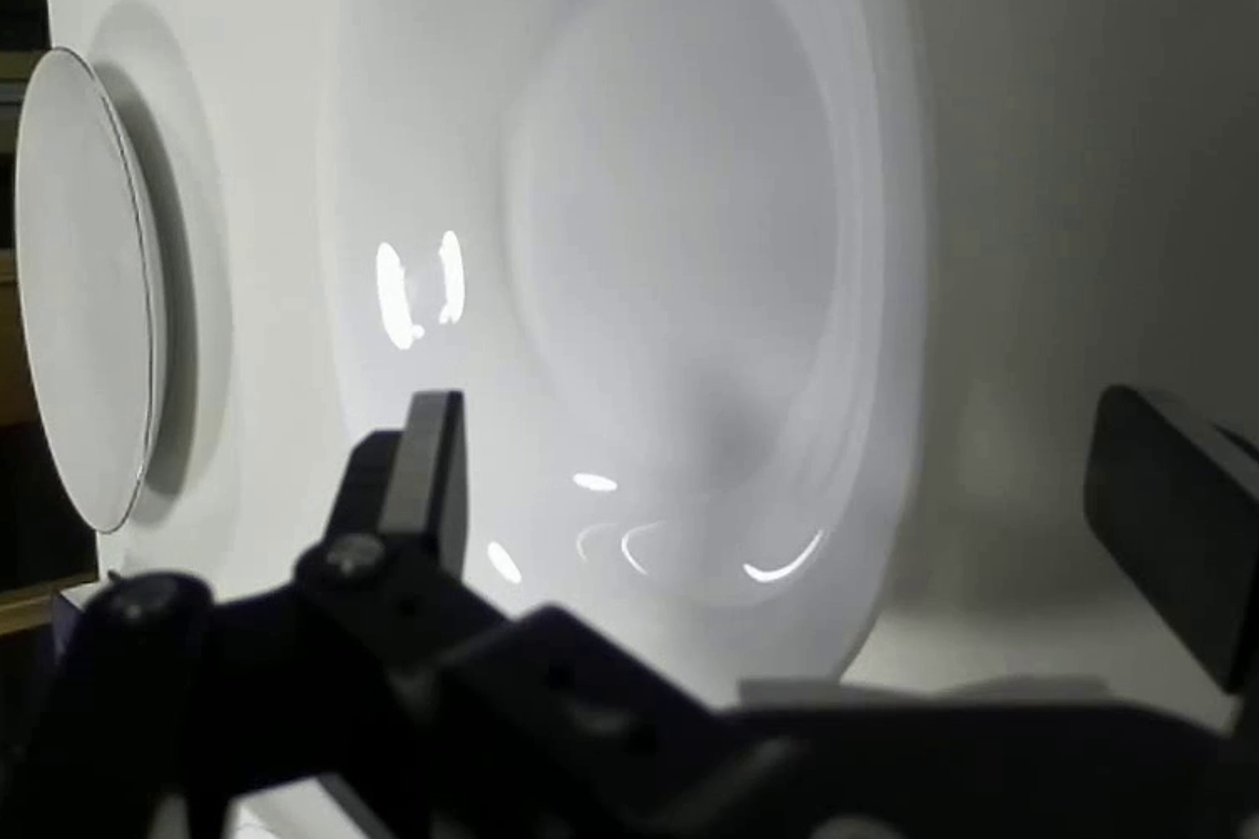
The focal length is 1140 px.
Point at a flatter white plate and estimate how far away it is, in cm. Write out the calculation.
Pixel: (87, 236)
Edge pixels: (70, 51), (113, 529)
Size in the image = √((113 − 70)² + (529 − 51)²) = 480 px
Real size ≈ 24.8 cm
Depth = focal length × real size ÷ size in the image = 1140 × 24.8 ÷ 480 = 58.9 cm
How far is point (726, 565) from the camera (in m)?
0.254
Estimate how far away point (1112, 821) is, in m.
0.077
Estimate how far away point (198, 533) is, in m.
0.568
